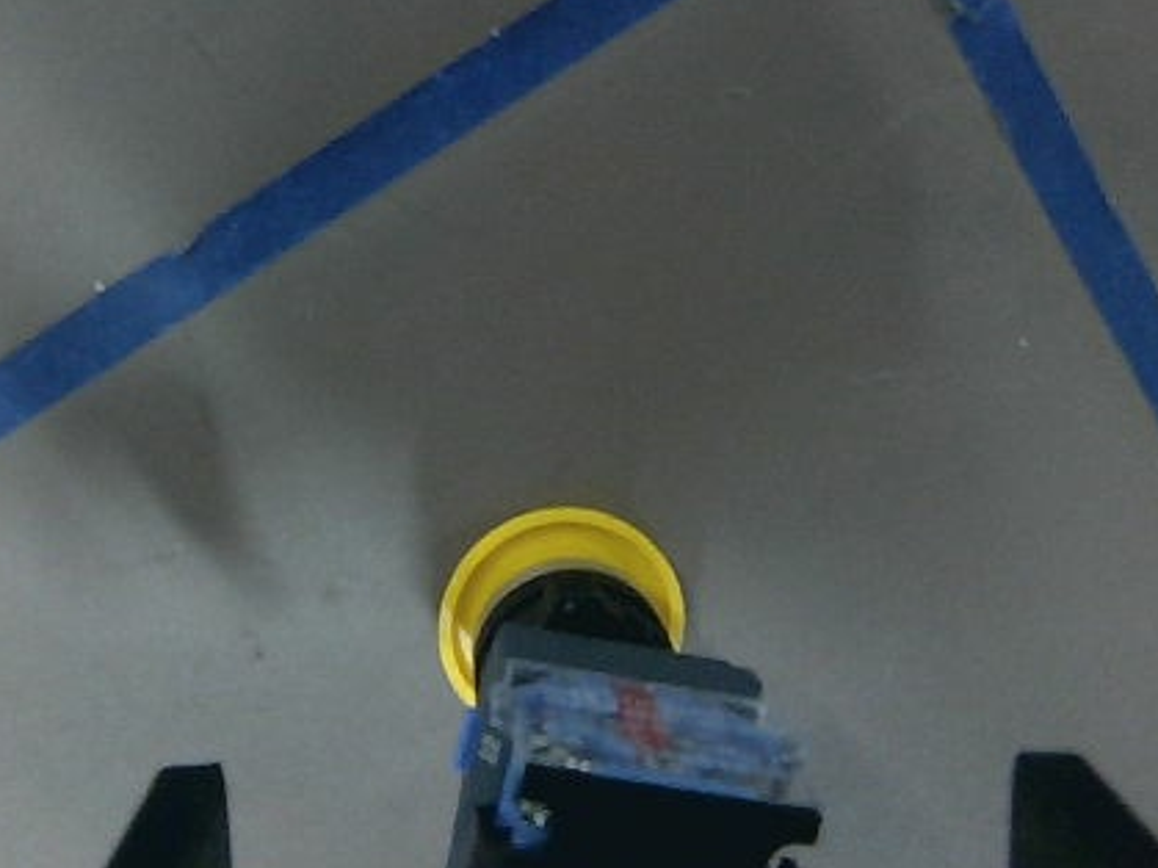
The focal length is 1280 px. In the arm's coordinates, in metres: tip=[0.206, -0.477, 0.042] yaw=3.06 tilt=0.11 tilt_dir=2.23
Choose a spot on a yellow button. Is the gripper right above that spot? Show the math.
Yellow button: at (482, 579)
Where the gripper would land: (609, 784)
Error right in the picture: about -0.013 m
Error up in the picture: about 0.011 m
Picture right, in the arm's axes = (cos(yaw), sin(yaw)) = (cos(3.06), sin(3.06)) = (-0.997, 0.082)
Picture up, in the arm's axes = (-sin(yaw), cos(yaw)) = (-0.082, -0.997)
Move = error right * picture right + error up * picture up = -0.013 * (-0.997, 0.082) + 0.011 * (-0.082, -0.997) = (0.012, -0.012) m
Goal = tip + move = (0.206, -0.477) + (0.012, -0.012) = (0.218, -0.489) m
Distance to move = sqrt(0.012^2 + (-0.012)^2) = 0.017 m
Lined up (within 0.02 m)? 0.017 < 0.02, so yes
